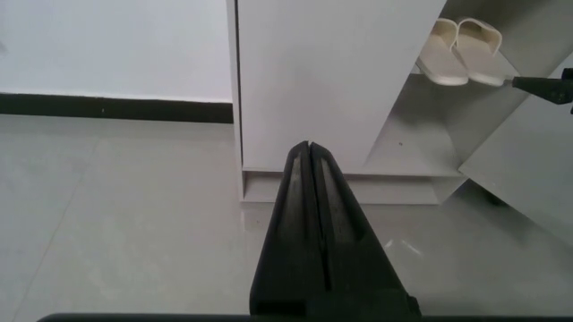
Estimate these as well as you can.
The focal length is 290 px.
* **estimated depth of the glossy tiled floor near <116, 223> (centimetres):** 67
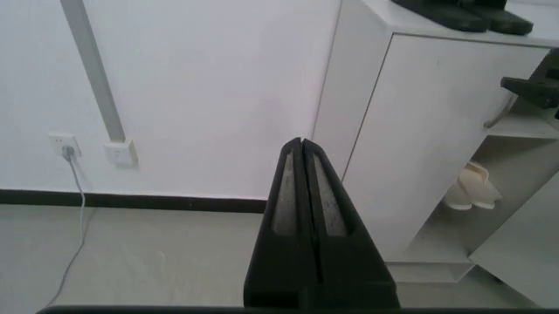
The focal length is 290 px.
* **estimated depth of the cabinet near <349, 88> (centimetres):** 59
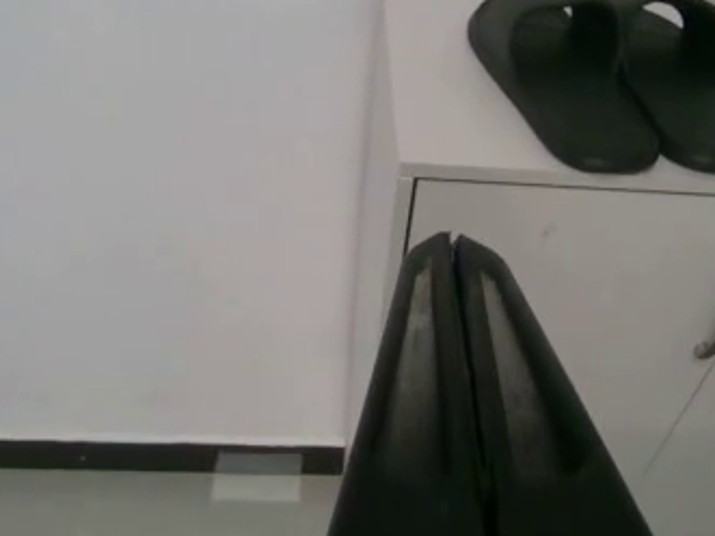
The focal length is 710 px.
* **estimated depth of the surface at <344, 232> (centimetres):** 84
